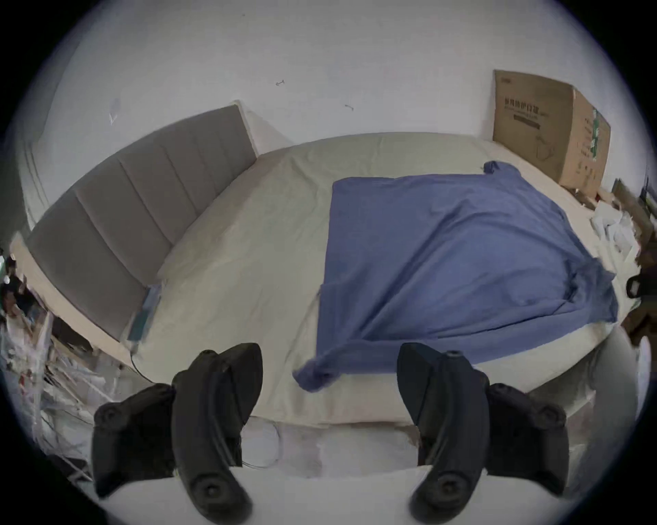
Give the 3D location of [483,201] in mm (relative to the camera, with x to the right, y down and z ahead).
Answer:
(343, -138, 329)

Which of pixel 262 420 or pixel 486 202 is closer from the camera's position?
pixel 262 420

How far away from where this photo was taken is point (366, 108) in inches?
32.15

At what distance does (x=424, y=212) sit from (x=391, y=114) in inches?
34.83

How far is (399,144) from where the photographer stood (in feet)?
2.244

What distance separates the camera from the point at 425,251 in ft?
0.889

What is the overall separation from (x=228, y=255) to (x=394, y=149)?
687 mm

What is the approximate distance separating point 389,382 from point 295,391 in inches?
4.01

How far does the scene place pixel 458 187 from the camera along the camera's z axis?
0.380m

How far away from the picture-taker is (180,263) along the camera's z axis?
39.6cm

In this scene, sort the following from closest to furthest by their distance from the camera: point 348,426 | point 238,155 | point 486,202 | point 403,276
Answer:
point 348,426 → point 403,276 → point 486,202 → point 238,155

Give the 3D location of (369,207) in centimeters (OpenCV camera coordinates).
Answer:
(8.3, -11.4, 38.0)

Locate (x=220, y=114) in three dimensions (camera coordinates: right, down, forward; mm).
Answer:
(-499, -687, 629)

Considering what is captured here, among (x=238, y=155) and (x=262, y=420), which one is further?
(x=238, y=155)

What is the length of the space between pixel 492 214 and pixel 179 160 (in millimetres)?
870

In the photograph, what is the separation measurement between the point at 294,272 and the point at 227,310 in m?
0.123

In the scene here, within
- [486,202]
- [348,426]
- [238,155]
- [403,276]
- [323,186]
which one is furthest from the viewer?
[238,155]

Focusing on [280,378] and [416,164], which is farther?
[416,164]

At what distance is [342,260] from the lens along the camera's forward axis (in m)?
0.297

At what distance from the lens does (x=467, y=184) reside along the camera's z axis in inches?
15.25

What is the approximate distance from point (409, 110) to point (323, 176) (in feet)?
2.550

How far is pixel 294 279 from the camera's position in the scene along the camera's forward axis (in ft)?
0.958

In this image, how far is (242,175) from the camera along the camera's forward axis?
77.3 centimetres
